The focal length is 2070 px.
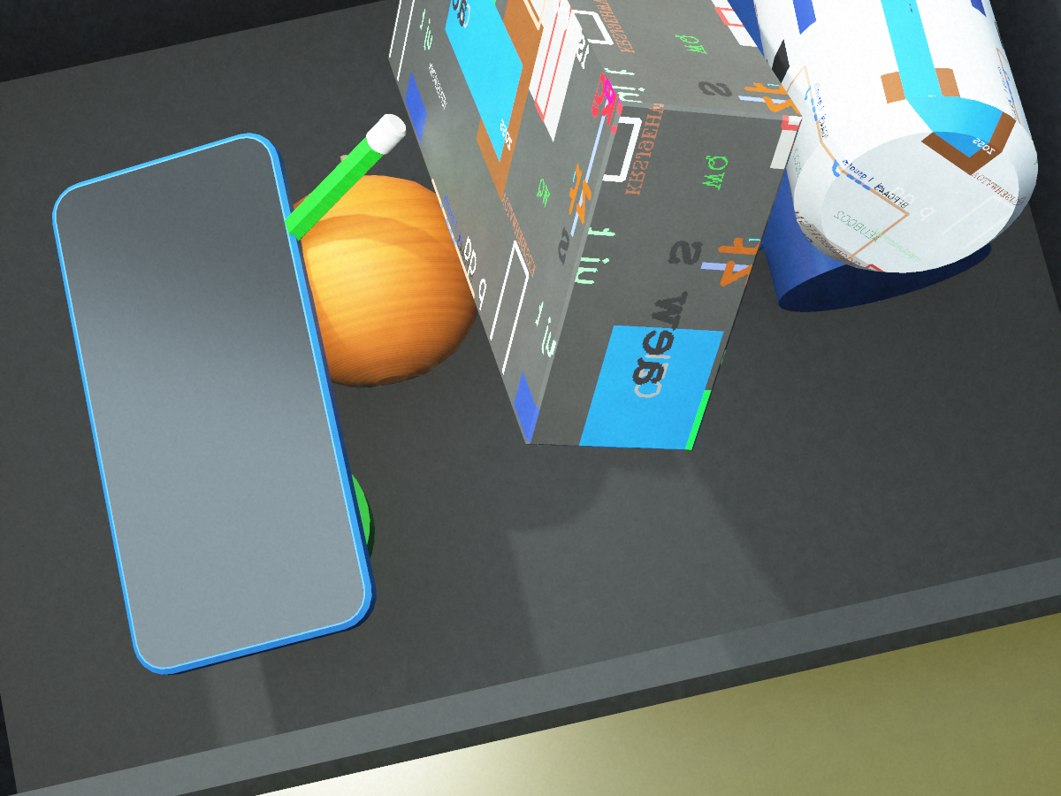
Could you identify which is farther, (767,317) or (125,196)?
(767,317)

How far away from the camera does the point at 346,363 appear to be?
62.7 cm

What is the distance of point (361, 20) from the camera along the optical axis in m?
0.701

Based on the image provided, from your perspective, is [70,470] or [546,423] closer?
[546,423]

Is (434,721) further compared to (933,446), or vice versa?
(933,446)

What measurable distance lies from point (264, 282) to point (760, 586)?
0.610 ft

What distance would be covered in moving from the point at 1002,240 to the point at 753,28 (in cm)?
11.6

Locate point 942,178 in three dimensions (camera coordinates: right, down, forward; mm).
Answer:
(101, -54, 510)

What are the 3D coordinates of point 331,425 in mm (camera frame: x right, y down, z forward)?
(-58, 8, 603)

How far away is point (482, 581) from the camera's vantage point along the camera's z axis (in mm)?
664

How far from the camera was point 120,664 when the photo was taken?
0.659m

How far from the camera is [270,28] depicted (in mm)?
701

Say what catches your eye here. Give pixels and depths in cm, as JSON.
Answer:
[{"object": "box", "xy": [599, 196], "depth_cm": 44.3}]

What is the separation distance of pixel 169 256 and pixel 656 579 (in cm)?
18.5

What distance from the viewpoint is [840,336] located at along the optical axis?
0.678m

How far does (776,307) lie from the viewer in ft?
2.233

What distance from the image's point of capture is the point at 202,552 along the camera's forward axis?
1.982 feet

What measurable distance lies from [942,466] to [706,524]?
79 millimetres
